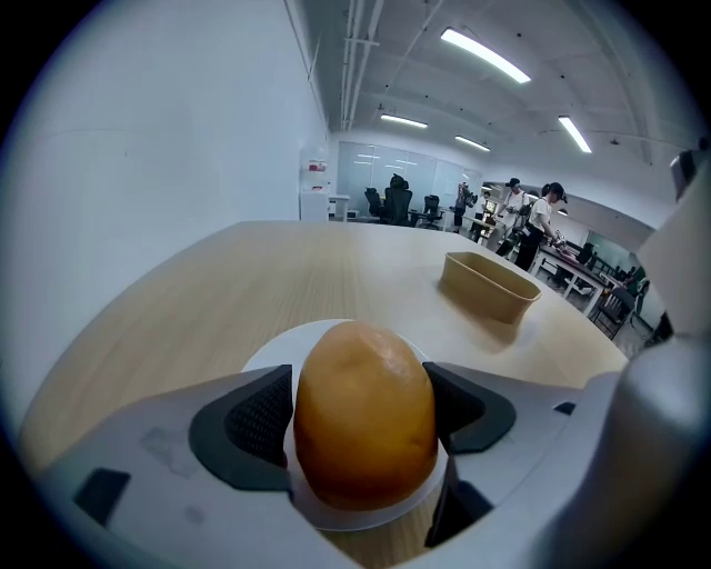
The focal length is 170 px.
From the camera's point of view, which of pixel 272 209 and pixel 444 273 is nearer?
pixel 444 273

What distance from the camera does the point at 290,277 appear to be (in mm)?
242

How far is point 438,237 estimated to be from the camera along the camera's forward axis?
0.598 m

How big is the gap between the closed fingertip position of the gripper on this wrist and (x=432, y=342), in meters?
0.084

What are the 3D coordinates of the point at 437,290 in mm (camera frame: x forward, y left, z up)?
(247, -126, -9)

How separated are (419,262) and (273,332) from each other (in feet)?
0.993

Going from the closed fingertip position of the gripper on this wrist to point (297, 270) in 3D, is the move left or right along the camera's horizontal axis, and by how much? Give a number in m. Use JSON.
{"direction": "left", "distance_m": 0.104}

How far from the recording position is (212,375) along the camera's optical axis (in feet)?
0.325

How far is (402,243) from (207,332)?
1.520 feet

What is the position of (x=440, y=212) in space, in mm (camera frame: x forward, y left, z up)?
(4239, -2373, 2031)

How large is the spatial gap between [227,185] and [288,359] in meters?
0.684

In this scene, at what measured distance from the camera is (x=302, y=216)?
161.9cm

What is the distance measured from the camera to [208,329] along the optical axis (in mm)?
136

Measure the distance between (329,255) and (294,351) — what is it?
0.241m

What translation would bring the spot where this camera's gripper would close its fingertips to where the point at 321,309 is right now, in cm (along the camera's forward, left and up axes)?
(7.7, 4.8, 2.5)

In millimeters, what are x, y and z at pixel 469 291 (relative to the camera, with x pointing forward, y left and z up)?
(227, -172, -11)

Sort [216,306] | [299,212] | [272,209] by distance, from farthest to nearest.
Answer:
[299,212]
[272,209]
[216,306]

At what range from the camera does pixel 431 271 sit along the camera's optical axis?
310 mm

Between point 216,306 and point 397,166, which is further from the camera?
point 397,166

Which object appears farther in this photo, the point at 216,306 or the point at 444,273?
the point at 444,273

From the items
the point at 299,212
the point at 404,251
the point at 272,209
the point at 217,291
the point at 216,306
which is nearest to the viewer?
the point at 216,306

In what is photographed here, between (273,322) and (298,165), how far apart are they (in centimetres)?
172.1

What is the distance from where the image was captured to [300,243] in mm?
383

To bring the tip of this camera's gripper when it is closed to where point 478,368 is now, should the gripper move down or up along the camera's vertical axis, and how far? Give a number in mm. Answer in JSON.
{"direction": "down", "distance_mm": 27}

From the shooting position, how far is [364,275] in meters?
0.271

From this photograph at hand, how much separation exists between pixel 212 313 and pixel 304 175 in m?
1.719

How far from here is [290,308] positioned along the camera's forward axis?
7.15 inches
